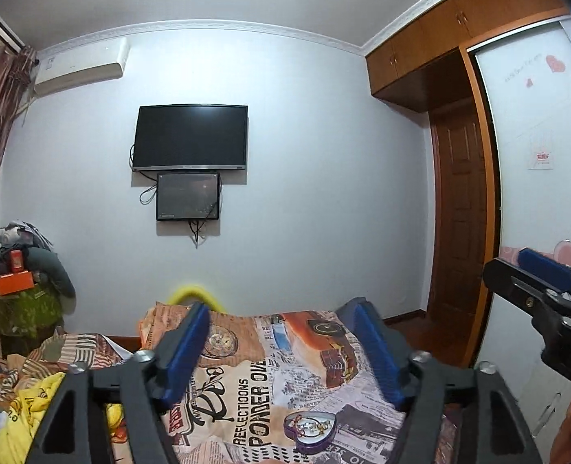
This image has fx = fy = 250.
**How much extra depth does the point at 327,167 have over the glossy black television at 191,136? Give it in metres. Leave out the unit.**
0.36

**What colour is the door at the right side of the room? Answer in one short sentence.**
The door is dark brown.

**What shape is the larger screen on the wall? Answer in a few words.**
A wide rectangle

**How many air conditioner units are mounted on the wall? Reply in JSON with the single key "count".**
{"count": 1}

